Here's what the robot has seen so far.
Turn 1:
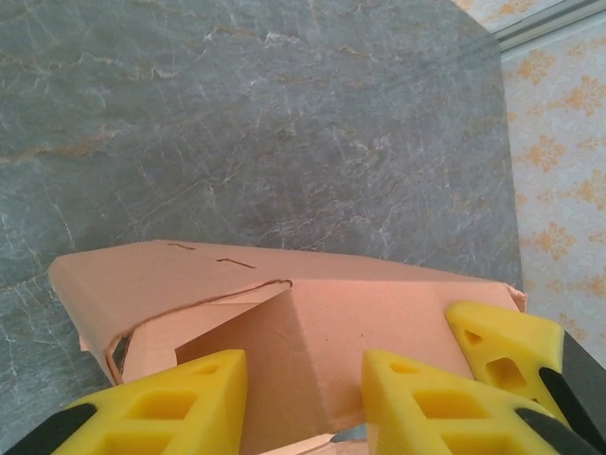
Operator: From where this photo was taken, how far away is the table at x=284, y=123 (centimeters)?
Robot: 27 cm
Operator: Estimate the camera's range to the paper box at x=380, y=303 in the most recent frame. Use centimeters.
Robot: 12 cm
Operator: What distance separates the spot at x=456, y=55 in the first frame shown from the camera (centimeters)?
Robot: 48 cm
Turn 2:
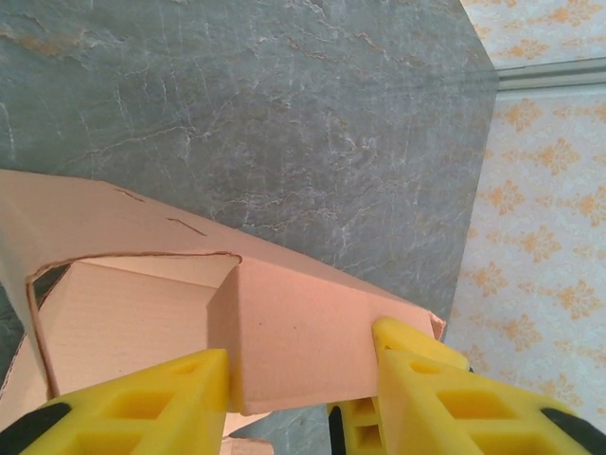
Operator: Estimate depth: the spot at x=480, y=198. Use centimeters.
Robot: 65 cm
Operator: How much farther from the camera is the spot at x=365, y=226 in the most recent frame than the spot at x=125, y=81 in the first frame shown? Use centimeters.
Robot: 16 cm
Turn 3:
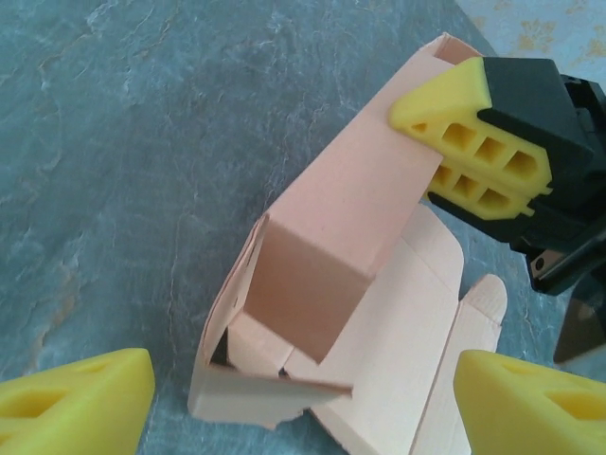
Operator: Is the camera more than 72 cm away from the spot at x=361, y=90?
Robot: No
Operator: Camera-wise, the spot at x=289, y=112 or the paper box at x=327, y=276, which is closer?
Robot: The paper box at x=327, y=276
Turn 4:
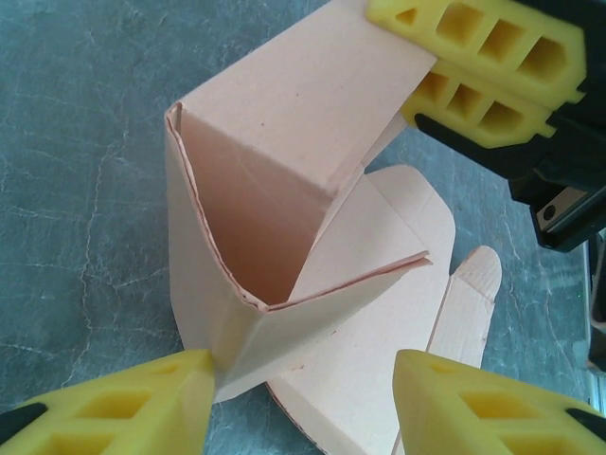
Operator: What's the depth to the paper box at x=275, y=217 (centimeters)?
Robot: 8 cm
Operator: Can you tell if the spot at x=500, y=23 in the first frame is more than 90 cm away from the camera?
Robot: No
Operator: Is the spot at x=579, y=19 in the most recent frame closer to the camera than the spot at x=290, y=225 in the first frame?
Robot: Yes
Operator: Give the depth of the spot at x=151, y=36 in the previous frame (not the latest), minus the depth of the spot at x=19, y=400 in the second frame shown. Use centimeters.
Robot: 7 cm
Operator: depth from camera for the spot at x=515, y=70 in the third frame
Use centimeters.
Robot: 14 cm
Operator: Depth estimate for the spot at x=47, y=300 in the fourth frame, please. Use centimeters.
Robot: 13 cm
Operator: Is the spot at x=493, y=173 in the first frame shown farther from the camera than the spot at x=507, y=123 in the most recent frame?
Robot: Yes
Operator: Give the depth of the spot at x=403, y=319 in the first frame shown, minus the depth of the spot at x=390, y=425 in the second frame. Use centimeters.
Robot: 4 cm
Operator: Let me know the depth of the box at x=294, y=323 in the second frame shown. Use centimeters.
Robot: 11 cm
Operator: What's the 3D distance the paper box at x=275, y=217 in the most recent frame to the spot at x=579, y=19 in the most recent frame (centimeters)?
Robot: 9 cm
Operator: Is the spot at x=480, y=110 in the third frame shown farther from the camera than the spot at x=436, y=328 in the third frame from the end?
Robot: No
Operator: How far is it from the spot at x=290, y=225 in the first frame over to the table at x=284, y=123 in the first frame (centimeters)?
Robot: 7 cm
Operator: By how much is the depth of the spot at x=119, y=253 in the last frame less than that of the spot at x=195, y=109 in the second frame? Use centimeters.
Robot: 6 cm
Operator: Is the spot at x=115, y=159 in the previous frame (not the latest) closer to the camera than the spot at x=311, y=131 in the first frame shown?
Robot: Yes
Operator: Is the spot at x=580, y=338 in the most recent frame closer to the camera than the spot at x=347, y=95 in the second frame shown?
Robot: No
